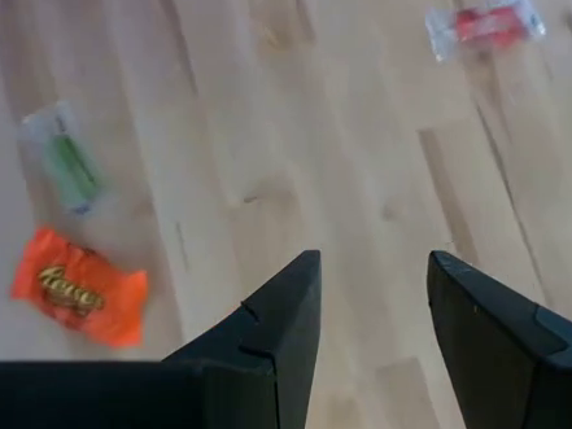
Do the fingers need to come up or go down in the wrist cam's view to aim at the orange candy packet at pixel [90, 296]?
Down
Left or right: where is the orange candy packet at pixel [90, 296] relative to the jaws?
Left
How far sideways must you move the gripper to be aligned with the green packet at pixel [49, 126]? No need to be exact.
Left: 0.21 m
What's the distance to the green packet at pixel [49, 126] from the camera position? No need to be exact.
0.28 m
For this image, determine the depth of the orange candy packet at pixel [90, 296]. No need to be exact.
0.24 m
